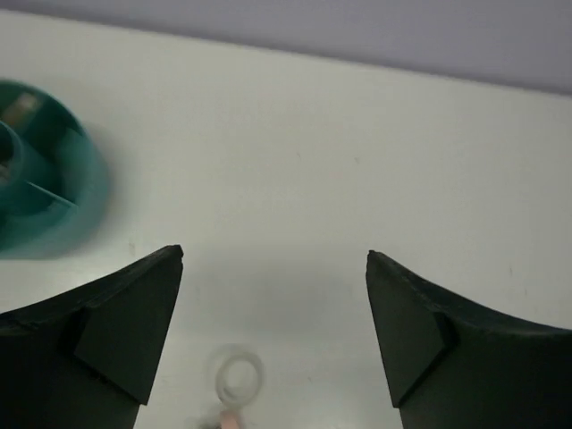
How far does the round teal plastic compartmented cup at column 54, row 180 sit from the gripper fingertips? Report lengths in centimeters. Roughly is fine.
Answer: 29 centimeters
